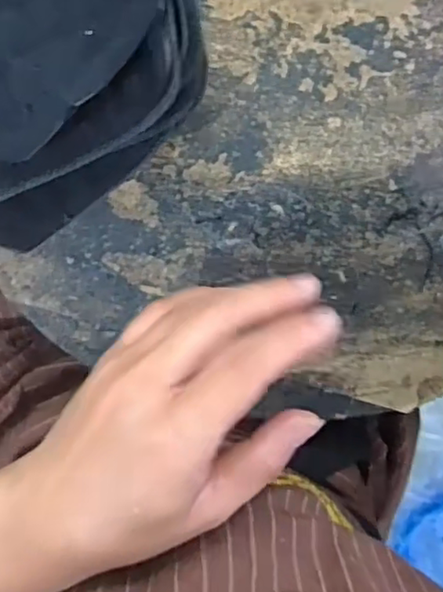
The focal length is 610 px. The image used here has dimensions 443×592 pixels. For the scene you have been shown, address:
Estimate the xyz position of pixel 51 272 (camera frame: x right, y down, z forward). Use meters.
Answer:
(-0.087, -0.014, 0.311)

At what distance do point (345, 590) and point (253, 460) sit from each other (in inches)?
3.09

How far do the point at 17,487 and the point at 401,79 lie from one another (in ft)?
0.87

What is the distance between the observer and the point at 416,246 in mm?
335

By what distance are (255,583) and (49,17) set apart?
235mm

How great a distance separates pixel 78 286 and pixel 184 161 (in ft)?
0.28

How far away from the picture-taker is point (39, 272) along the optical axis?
31.0cm

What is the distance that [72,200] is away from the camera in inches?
9.73

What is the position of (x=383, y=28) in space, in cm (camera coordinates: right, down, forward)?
(8.4, -13.9, 30.1)

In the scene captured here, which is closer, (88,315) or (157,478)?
(157,478)

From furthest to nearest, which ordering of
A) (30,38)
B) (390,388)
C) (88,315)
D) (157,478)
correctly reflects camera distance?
1. (390,388)
2. (88,315)
3. (157,478)
4. (30,38)

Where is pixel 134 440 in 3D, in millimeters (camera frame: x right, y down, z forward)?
(-31, 50, 229)

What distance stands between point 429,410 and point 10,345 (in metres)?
0.83

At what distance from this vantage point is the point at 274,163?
313 millimetres

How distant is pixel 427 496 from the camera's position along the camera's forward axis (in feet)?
3.29

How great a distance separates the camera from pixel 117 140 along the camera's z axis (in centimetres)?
21.9

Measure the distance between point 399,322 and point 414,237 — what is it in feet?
0.16

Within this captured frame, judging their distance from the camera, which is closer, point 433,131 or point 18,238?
point 18,238

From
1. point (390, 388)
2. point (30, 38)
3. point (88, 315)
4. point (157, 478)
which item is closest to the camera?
point (30, 38)

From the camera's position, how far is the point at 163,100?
21.3 centimetres

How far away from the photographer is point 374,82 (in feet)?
1.01

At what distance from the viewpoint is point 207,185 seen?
31.1 centimetres
